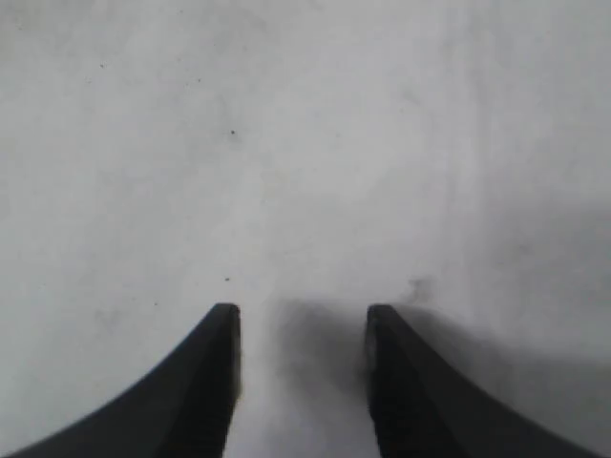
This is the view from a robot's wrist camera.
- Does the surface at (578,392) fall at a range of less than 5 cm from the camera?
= No
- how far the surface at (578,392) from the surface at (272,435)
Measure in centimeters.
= 7.9
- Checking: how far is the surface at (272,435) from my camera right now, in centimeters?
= 13.3
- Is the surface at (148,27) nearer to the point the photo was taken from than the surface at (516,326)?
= No
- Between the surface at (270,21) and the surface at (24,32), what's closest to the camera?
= surface at (270,21)
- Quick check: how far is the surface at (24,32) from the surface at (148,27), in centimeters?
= 6.0
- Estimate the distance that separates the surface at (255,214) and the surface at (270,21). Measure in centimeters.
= 6.1
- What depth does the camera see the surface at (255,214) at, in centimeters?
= 14.3
